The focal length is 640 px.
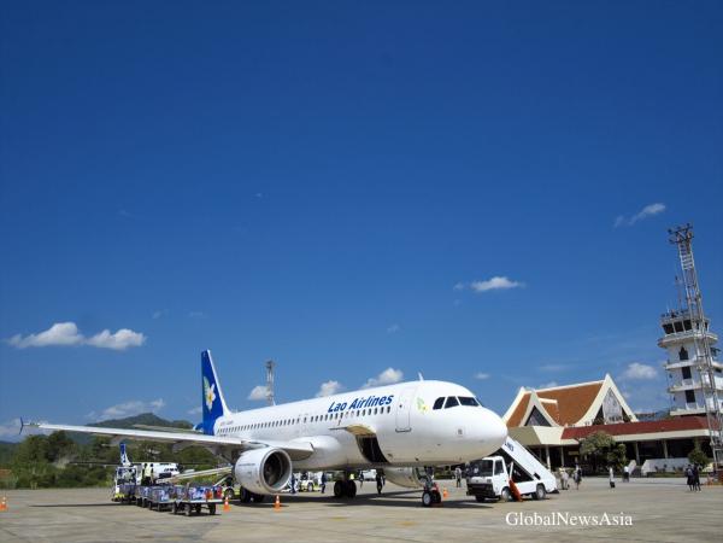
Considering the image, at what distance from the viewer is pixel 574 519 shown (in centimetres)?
1728

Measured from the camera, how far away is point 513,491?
24.7 m

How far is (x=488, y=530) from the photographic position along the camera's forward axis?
14.9 meters

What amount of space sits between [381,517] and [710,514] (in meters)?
9.40

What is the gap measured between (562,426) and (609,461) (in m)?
10.8

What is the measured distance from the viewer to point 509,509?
20.7 m

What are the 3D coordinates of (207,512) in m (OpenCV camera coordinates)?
(-5.70, 8.92, 23.69)

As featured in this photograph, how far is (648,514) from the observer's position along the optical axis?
18.5 m

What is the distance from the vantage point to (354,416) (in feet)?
83.4

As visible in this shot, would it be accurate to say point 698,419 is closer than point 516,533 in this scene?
No

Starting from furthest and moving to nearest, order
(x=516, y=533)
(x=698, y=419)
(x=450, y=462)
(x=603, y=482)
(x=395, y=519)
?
(x=698, y=419)
(x=603, y=482)
(x=450, y=462)
(x=395, y=519)
(x=516, y=533)

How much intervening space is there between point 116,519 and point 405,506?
32.6 feet

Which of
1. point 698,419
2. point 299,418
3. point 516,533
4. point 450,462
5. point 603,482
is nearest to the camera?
point 516,533

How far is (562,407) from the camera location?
6975cm

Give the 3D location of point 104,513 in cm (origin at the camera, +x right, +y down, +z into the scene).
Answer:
(-970, 911, 2405)

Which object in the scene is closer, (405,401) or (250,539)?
(250,539)

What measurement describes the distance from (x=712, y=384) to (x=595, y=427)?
17.2 metres

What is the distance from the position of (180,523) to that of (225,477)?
1572 centimetres

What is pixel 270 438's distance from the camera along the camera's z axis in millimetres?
31484

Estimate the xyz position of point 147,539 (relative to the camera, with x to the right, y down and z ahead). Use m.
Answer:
(-4.81, 6.03, 14.34)

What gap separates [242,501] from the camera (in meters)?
28.1

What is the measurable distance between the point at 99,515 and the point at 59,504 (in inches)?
425

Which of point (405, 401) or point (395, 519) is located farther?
point (405, 401)
